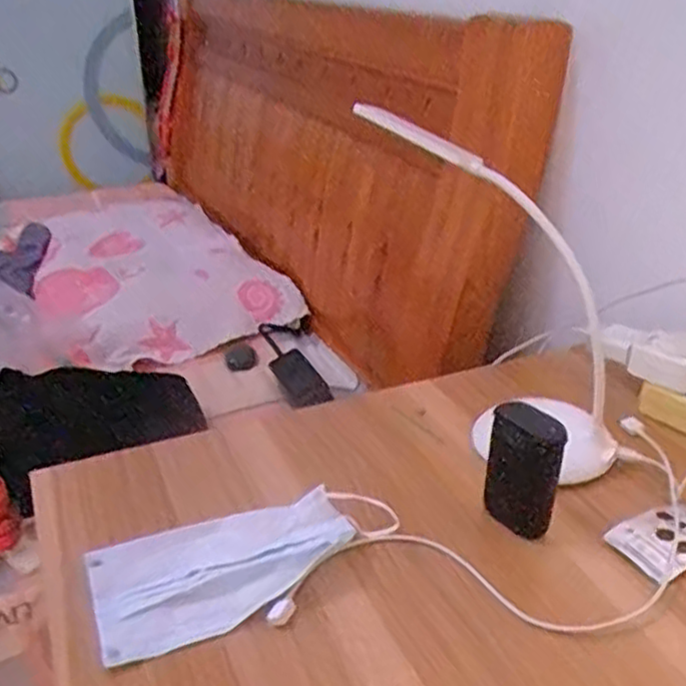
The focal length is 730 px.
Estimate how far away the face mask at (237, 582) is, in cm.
48.4
